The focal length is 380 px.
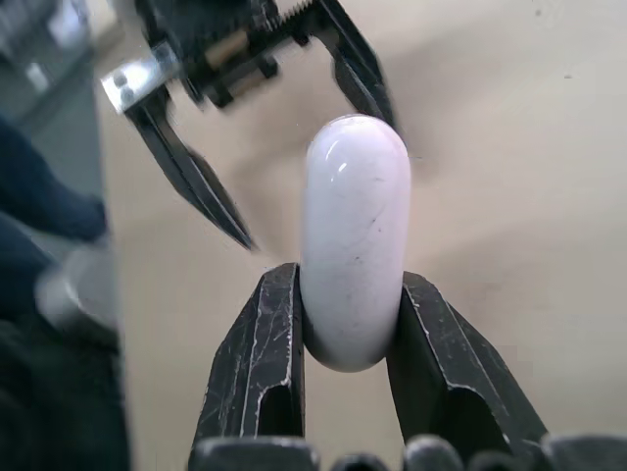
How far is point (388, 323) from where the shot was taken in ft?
0.242

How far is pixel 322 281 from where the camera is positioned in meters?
0.072

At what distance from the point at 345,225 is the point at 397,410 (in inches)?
1.49

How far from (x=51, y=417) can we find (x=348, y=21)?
301 millimetres

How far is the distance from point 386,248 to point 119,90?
138 mm

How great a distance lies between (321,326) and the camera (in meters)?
0.073

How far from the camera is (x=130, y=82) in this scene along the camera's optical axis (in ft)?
0.502

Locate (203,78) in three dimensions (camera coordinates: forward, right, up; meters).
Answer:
(0.163, -0.048, 0.068)

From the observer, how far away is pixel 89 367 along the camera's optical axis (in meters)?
0.302

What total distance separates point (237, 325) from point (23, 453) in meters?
0.260

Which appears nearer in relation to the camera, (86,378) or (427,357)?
(427,357)

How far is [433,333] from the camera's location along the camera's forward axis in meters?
0.066

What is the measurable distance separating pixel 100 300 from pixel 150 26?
245 mm

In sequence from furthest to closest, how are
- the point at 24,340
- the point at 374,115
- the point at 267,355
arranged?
the point at 24,340
the point at 374,115
the point at 267,355

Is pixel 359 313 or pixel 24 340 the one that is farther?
pixel 24 340

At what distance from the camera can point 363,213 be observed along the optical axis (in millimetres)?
69

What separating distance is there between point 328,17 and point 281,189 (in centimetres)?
8.0

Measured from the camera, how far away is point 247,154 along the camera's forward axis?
0.677 ft

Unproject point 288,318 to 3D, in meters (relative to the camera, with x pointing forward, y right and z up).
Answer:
(0.068, -0.005, -0.014)

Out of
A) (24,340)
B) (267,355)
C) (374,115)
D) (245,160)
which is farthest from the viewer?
(24,340)

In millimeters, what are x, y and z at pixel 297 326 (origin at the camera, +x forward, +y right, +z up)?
(68, -3, -16)

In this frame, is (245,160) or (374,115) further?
(245,160)

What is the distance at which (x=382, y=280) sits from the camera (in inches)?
2.80
